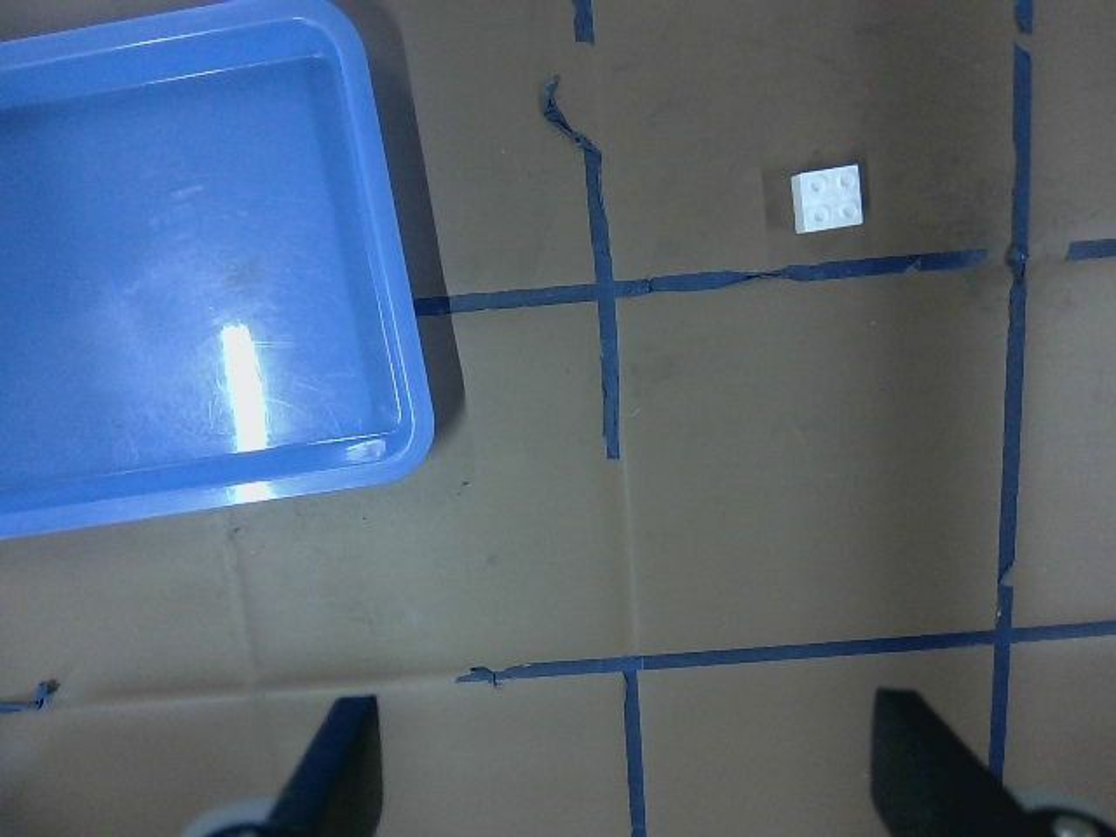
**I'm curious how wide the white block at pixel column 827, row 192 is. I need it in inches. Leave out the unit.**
1.4

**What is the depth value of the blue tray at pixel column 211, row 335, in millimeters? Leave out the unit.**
481

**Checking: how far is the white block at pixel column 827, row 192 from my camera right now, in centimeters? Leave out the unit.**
43.9

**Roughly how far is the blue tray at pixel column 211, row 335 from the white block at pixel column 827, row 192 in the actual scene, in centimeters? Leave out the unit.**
36.1

